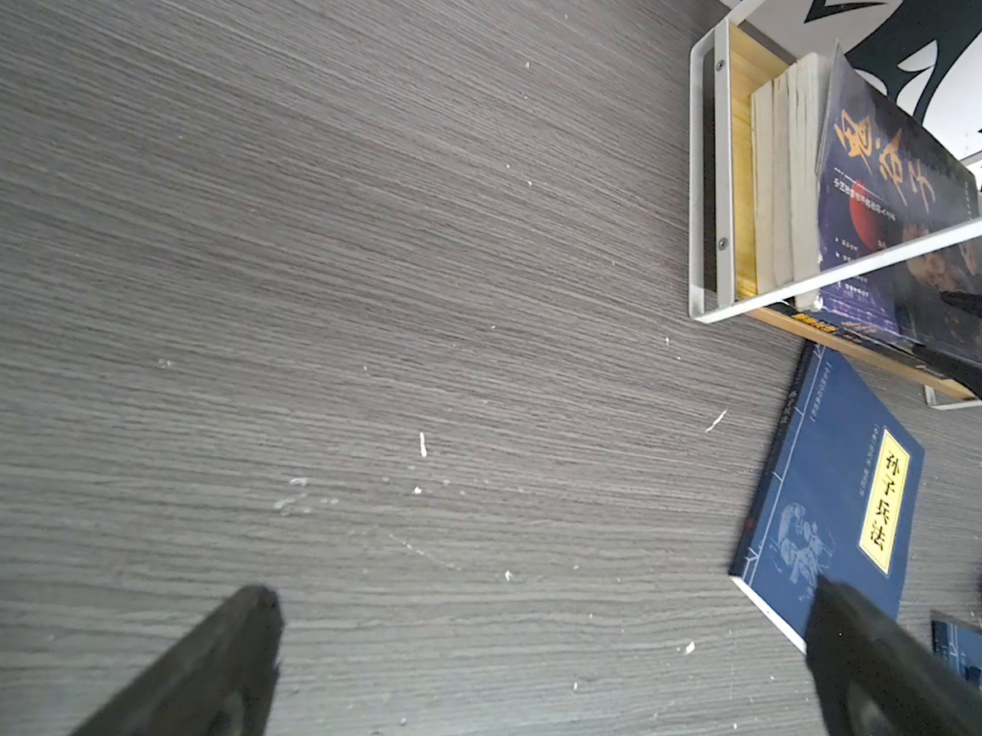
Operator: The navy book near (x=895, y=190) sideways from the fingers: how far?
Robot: 22.7 centimetres to the right.
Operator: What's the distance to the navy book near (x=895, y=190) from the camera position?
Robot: About 34.9 centimetres.
